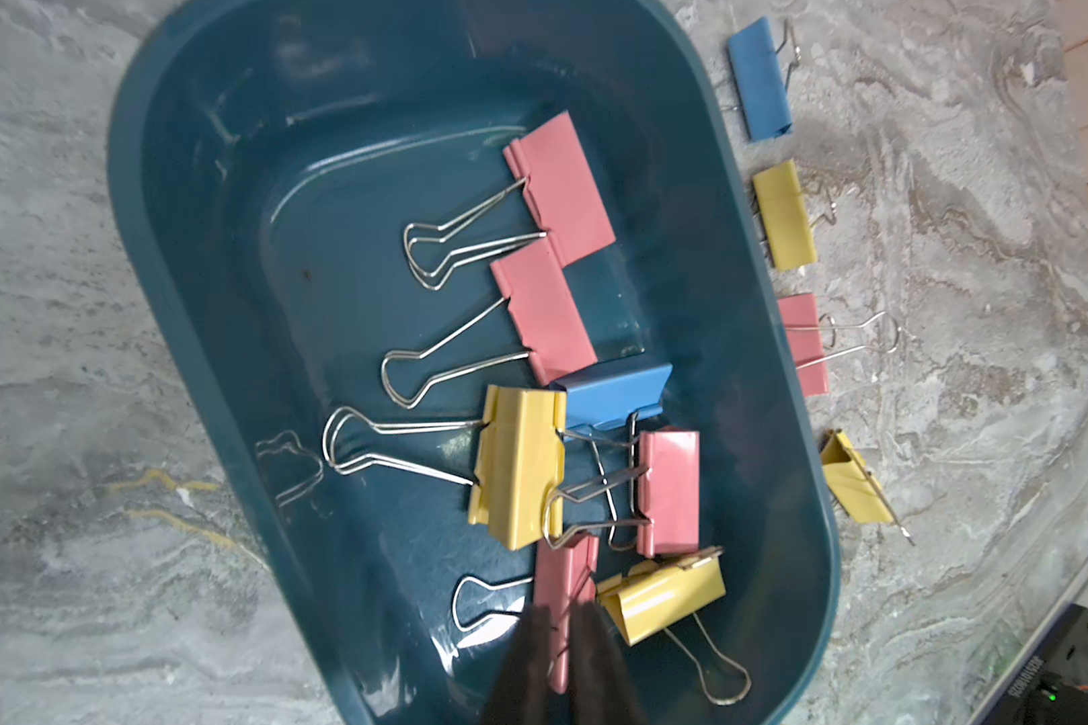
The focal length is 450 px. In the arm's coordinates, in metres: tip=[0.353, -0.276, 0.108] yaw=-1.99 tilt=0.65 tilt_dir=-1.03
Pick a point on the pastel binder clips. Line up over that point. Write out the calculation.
Pastel binder clips: at (518, 465)
Where the gripper would land: (474, 519)
Error right in the picture ≈ 0.009 m
Error up in the picture ≈ 0.021 m
Picture right, in the arm's axes = (cos(yaw), sin(yaw)) = (cos(-1.99), sin(-1.99)) = (-0.407, -0.913)
Picture up, in the arm's axes = (-sin(yaw), cos(yaw)) = (0.913, -0.407)
Move = error right × picture right + error up × picture up = 0.009 × (-0.407, -0.913) + 0.021 × (0.913, -0.407) = (0.016, -0.017) m
New position = tip + move = (0.353, -0.276) + (0.016, -0.017) = (0.369, -0.293) m
Length of the move = √(0.016² + (-0.017)²) = 0.023 m
Lined up already (within 0.02 m)? 0.023 ≥ 0.02, so no
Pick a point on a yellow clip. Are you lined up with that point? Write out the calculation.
Yellow clip: at (666, 596)
Where the gripper would land: (474, 519)
Error right in the picture ≈ 0.077 m
Error up in the picture ≈ -0.036 m
Picture right, in the arm's axes = (cos(yaw), sin(yaw)) = (cos(-1.99), sin(-1.99)) = (-0.407, -0.913)
Picture up, in the arm's axes = (-sin(yaw), cos(yaw)) = (0.913, -0.407)
Move = error right × picture right + error up × picture up = 0.077 × (-0.407, -0.913) + (-0.036) × (0.913, -0.407) = (-0.064, -0.056) m
New position = tip + move = (0.353, -0.276) + (-0.064, -0.056) = (0.289, -0.332) m
Length of the move = √((-0.064)² + (-0.056)²) = 0.085 m
Lined up (within 0.02 m)? 0.085 ≥ 0.02, so no
